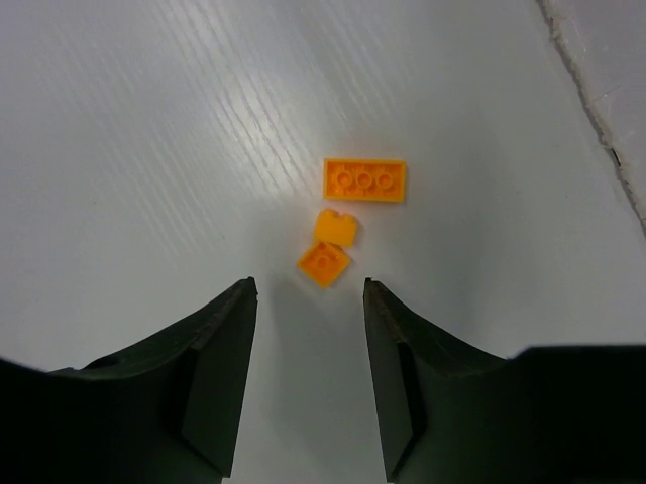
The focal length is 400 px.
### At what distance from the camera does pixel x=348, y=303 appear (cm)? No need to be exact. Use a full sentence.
The distance from the camera to pixel x=348, y=303 is 17 cm.

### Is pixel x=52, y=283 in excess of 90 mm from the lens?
Yes.

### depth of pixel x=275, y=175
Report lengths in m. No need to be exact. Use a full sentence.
The estimated depth of pixel x=275, y=175 from the camera is 0.17 m.

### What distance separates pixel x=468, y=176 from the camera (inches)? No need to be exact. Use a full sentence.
Pixel x=468, y=176 appears at a camera distance of 6 in.

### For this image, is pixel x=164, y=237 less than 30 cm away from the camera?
Yes.

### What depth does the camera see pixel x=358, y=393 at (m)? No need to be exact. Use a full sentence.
From where the picture was taken, pixel x=358, y=393 is about 0.18 m away.

